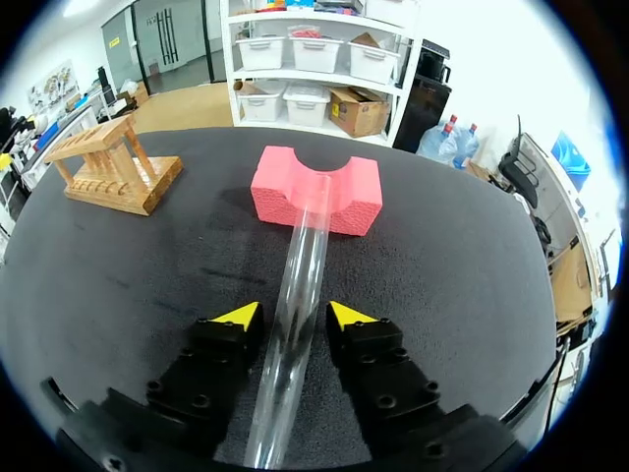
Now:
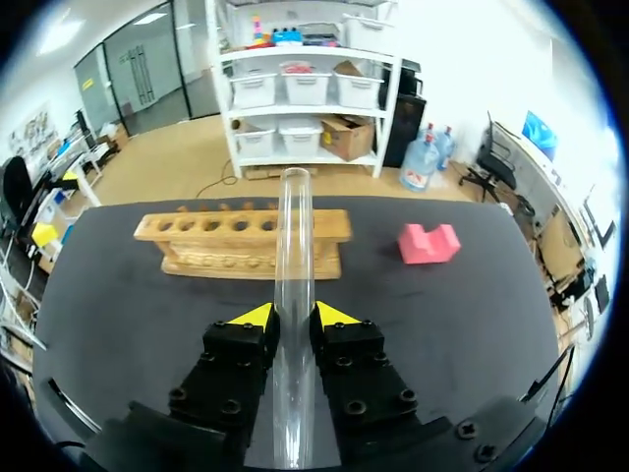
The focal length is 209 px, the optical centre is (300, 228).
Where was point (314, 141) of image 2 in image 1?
[320, 111]
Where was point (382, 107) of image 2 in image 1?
[399, 85]
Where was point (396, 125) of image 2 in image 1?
[414, 108]
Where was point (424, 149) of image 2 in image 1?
[440, 139]
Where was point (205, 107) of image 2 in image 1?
hidden
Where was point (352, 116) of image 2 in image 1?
[364, 90]
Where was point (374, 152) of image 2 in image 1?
[386, 133]
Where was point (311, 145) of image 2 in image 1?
[315, 114]
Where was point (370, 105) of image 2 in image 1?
[383, 80]
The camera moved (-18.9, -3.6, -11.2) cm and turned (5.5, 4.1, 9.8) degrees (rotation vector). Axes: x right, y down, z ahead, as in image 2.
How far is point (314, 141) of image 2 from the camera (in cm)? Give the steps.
In image 1: (320, 111)
Lens distortion: too large to triangulate
Estimated depth ≈ 138.6 cm
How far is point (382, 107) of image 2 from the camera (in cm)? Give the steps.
In image 1: (399, 85)
Lens distortion: too large to triangulate
Estimated depth ≈ 123.1 cm
